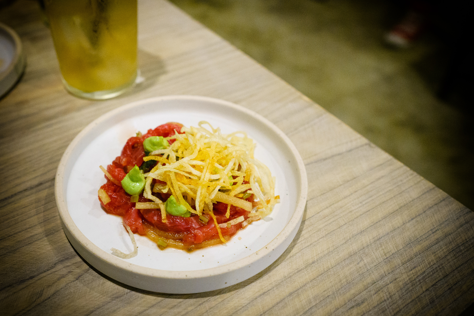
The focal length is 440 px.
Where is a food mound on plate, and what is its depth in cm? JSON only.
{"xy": [187, 186], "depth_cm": 34.1}
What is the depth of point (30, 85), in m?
0.48
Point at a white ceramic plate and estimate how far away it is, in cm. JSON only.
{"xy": [172, 260], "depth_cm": 32.1}
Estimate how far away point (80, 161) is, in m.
0.38
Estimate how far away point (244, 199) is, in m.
0.35
